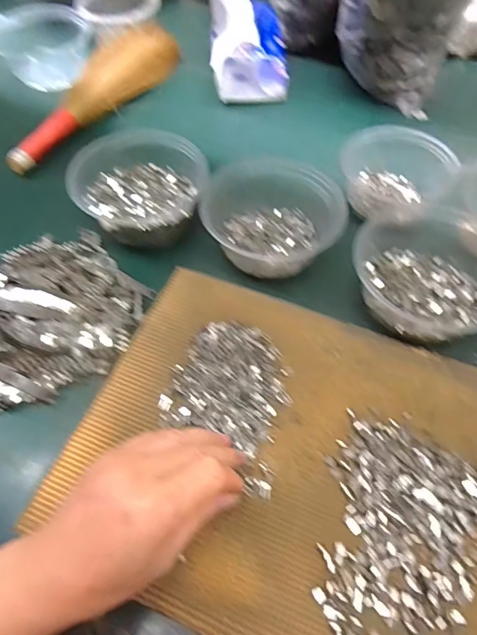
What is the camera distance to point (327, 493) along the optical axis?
0.320 m

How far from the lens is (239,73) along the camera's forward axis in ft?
1.891

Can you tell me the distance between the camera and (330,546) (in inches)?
11.81

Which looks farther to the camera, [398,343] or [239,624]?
[398,343]

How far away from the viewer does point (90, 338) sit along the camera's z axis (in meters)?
0.380

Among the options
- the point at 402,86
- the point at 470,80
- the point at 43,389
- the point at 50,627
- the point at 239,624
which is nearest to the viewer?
the point at 50,627

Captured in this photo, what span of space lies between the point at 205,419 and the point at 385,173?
0.350m

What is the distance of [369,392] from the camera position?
365mm

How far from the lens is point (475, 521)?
1.020 feet

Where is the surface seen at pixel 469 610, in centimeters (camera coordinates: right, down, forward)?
(14.7, 18.8, 28.1)

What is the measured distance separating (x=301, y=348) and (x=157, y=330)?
13.1 centimetres

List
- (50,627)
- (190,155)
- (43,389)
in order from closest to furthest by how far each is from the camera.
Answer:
(50,627) < (43,389) < (190,155)

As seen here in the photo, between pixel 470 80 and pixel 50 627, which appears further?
pixel 470 80

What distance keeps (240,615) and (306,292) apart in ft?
0.907

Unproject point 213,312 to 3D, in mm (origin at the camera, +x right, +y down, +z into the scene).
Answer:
(-24, -4, 417)

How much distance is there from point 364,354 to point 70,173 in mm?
326

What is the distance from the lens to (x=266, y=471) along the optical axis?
12.90 inches

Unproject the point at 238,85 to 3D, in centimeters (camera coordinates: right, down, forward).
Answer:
(0.0, -30.8, 58.7)

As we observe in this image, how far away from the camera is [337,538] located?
302mm

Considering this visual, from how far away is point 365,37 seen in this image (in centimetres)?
55.4

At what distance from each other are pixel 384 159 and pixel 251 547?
0.437 m

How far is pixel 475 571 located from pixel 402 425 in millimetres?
106

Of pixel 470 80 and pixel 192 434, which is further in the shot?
pixel 470 80
